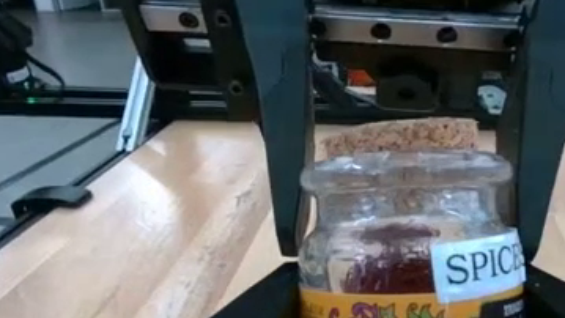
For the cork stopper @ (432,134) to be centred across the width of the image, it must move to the left.
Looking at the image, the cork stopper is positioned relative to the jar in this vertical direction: up.
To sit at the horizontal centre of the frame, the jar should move left.
